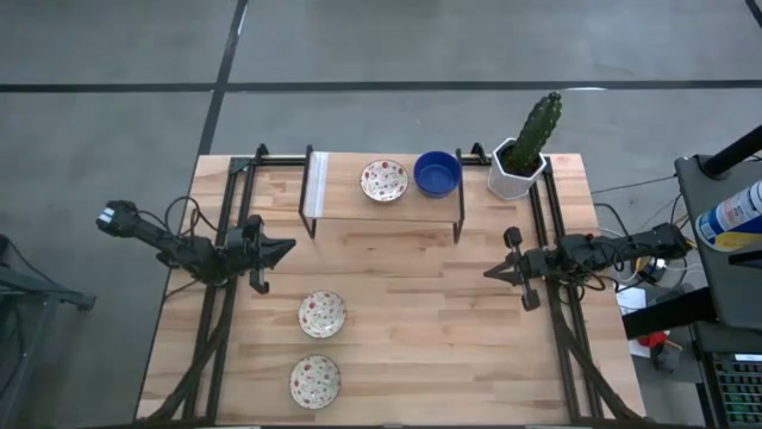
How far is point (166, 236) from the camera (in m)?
0.862
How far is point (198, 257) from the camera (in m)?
0.761
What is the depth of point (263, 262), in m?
0.817
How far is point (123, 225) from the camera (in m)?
0.847
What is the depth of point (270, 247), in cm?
84.9
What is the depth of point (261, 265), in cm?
81.8
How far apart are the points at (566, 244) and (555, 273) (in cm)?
10.0
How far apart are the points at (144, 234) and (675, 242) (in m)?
1.201
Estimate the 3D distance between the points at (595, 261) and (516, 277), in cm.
17.8
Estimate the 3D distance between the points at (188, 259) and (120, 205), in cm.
30.5
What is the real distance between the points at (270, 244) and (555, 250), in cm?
64.0
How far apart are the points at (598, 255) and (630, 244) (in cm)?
8.9
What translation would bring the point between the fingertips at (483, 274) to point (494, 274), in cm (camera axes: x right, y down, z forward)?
2.1, -0.2, -1.1
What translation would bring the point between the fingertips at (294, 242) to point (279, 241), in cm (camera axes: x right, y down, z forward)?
-3.4, -0.3, -0.2
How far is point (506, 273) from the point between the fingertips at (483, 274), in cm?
5.0
